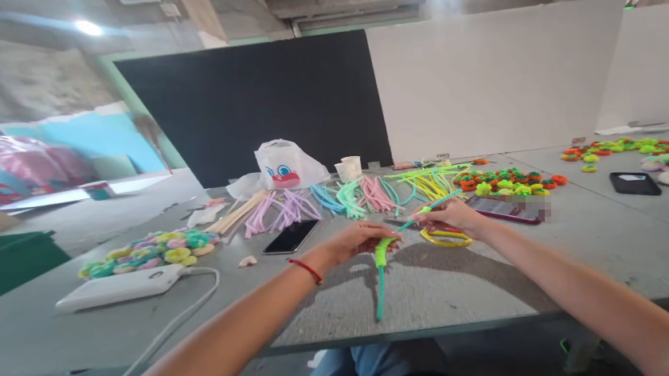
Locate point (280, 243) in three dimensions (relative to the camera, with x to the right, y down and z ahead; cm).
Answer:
(-10.9, 15.9, 58.7)

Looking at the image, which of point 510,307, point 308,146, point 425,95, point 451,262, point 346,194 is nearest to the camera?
point 510,307

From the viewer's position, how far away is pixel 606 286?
0.651 ft

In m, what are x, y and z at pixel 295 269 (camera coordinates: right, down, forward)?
(-0.047, 0.142, 0.350)

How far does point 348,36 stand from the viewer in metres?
0.794

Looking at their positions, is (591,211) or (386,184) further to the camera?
(386,184)

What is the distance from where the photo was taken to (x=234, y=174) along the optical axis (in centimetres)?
119.0

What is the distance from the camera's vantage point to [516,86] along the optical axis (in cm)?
77.6

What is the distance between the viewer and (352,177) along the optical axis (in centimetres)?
91.1

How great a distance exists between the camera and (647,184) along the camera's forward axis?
425mm

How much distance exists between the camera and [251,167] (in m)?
1.136

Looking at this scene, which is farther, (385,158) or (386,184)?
(385,158)

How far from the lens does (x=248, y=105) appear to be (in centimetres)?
97.1

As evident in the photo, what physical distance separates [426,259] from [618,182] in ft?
1.864

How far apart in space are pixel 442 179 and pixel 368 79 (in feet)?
1.726

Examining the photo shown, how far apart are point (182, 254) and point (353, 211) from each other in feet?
1.179

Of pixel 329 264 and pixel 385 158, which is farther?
pixel 385 158

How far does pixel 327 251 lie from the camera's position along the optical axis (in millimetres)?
379

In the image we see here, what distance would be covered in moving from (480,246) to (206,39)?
9.908ft

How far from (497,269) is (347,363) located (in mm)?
360

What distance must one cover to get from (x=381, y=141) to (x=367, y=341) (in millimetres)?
852

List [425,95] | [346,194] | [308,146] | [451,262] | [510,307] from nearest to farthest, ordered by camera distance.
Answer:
[510,307], [451,262], [346,194], [425,95], [308,146]

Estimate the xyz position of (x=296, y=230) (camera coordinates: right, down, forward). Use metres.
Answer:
(-0.083, 0.133, 0.634)
